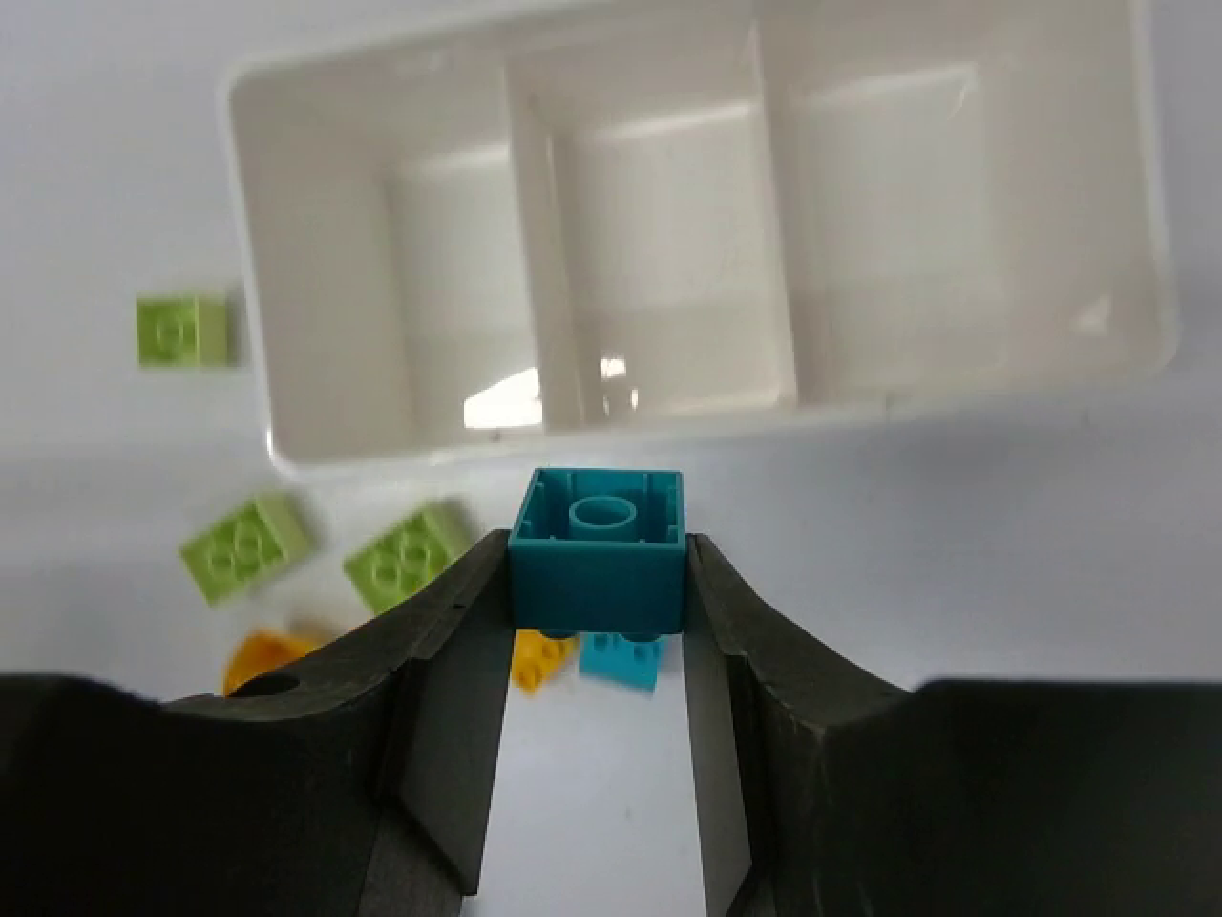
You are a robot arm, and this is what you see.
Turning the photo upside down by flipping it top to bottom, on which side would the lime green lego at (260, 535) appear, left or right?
left
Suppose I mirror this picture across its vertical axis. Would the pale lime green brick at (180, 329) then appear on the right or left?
right
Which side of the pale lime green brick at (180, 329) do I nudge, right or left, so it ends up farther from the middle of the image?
right
